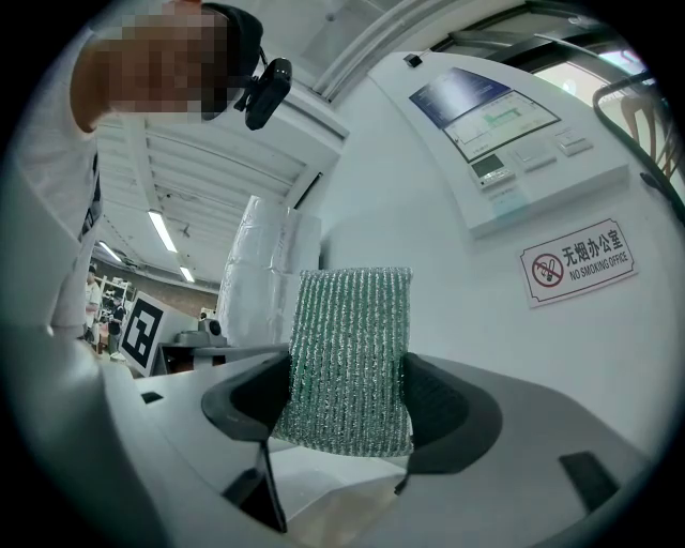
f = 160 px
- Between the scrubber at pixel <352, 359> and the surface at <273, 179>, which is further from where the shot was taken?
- The surface at <273, 179>.
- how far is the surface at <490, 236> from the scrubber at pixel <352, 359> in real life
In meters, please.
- Roughly 0.394 m.
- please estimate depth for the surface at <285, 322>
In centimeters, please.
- Roughly 53.5 cm.
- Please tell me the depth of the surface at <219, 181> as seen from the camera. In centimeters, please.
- Roughly 137.7 cm.
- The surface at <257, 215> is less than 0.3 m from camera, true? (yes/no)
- No.
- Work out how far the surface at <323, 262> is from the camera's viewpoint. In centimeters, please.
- Roughly 81.9 cm.
